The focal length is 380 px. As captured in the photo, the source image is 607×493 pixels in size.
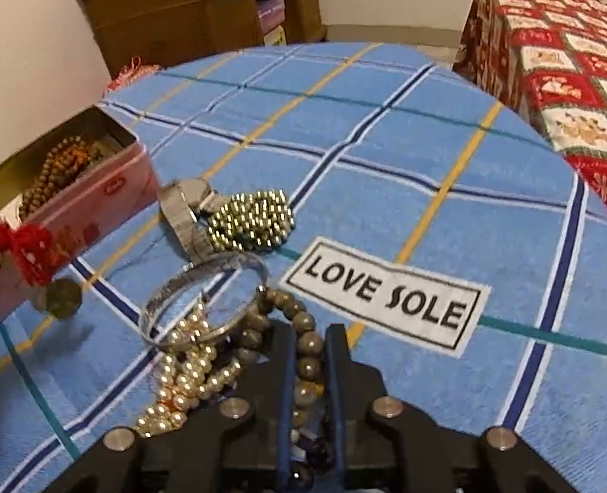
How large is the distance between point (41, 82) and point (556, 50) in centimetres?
147.1

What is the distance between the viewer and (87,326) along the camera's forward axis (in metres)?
0.188

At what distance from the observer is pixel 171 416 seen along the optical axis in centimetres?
13.1

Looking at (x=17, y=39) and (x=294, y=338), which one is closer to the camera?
(x=294, y=338)

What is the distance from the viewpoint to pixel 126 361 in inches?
6.72

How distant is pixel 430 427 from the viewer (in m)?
0.070

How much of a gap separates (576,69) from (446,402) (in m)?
0.451

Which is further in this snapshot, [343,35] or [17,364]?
[343,35]

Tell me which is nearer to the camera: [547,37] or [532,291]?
[532,291]

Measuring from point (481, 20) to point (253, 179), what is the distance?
3.670 ft

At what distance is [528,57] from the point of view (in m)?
0.386

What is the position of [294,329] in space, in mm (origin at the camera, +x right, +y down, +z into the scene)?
(-3, 26, 116)

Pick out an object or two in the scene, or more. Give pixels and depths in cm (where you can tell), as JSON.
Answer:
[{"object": "pearls", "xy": [187, 372], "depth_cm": 14.4}, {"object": "dark bead bracelet", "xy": [310, 368]}, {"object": "red cord charm", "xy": [35, 242]}]

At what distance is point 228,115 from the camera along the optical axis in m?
0.318

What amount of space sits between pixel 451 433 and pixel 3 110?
1.411m

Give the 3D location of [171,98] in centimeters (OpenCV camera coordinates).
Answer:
(-14.5, -16.2, 36.8)

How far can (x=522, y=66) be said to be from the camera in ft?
1.263

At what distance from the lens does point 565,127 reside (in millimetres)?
268
